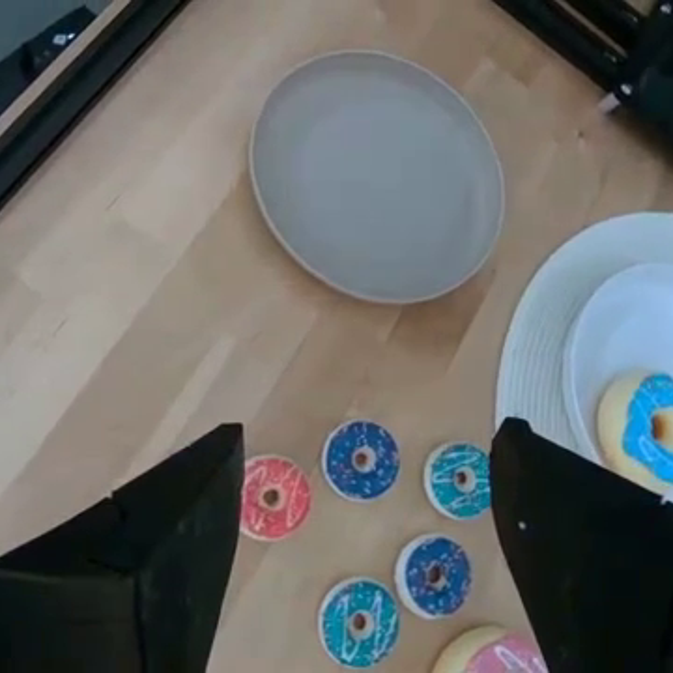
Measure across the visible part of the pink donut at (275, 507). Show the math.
Physical size ≈ 4.7 cm
Edges: (275, 457), (275, 539)
Size in the image = 539 − 457 = 82 px
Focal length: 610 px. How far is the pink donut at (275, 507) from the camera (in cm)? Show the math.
Depth = focal length × physical size ÷ size in the image = 610 × 4.7 ÷ 82 = 35.0 cm
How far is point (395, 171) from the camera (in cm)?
43.8
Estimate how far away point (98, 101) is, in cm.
38.4
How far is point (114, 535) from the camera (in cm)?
6.3
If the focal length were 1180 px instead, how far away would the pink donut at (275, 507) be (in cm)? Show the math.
Depth = focal length × physical size ÷ size in the image = 1180 × 4.7 ÷ 82 = 67.6 cm
